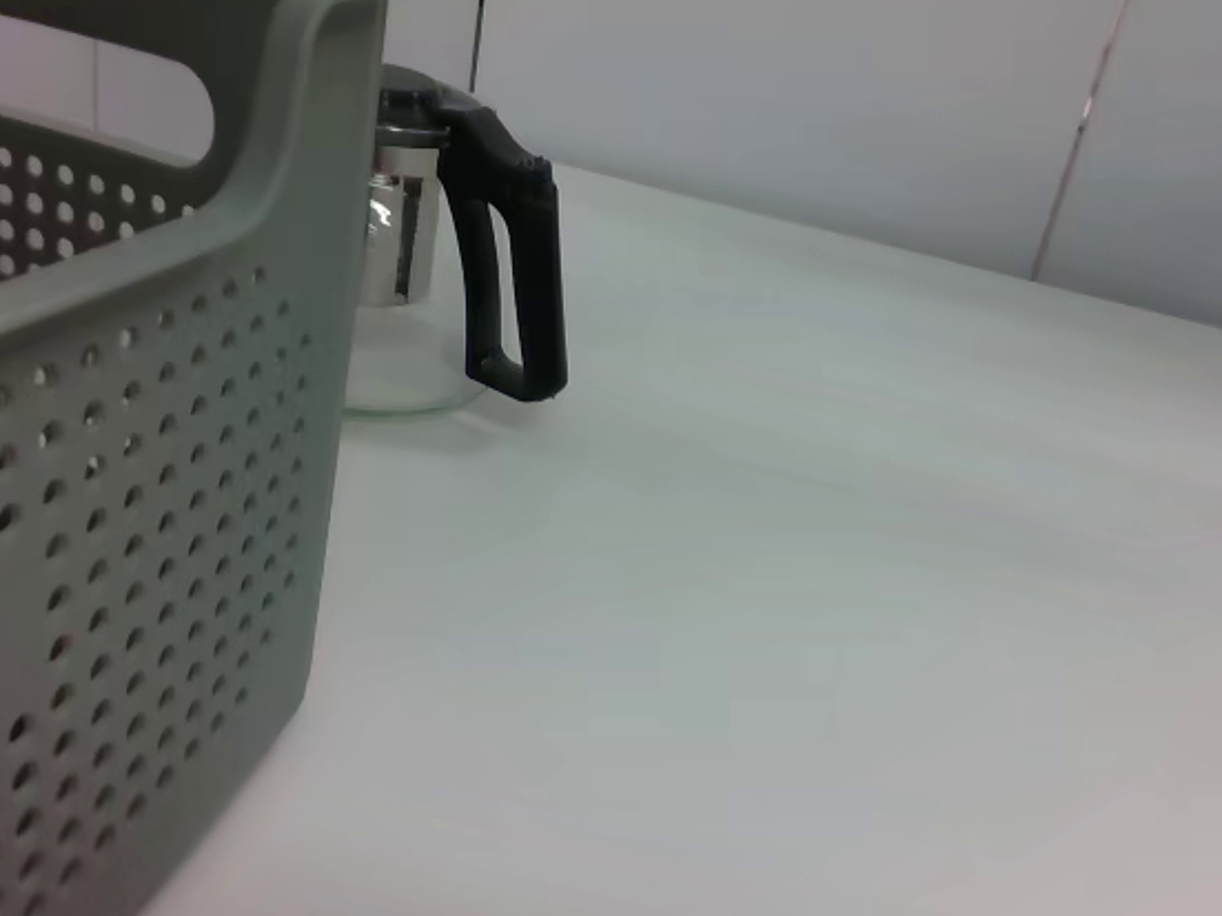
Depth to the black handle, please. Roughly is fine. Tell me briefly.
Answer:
Seen from the camera, the black handle lies at a depth of 48 cm.
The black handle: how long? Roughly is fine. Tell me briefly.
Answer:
Judging from the image, the black handle is about 11 cm long.
